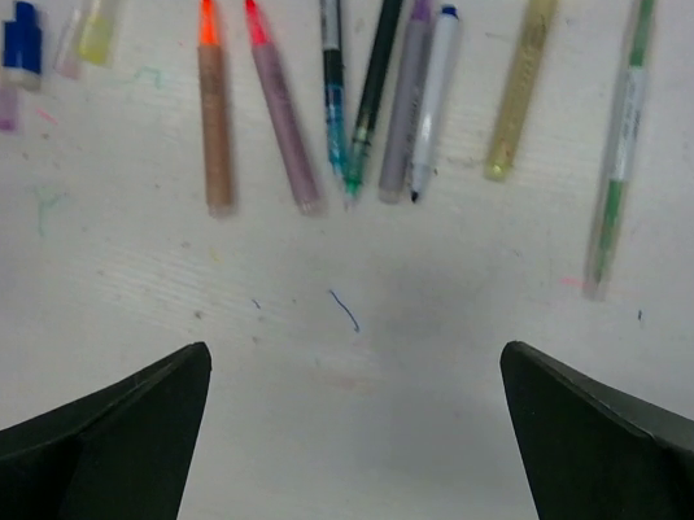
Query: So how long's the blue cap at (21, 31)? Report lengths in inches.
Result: Approx. 1.3 in
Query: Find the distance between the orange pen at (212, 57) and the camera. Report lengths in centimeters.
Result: Approx. 24.2 cm
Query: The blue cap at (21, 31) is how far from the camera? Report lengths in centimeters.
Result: Approx. 24.7 cm
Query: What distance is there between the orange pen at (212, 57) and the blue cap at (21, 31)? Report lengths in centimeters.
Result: Approx. 9.7 cm
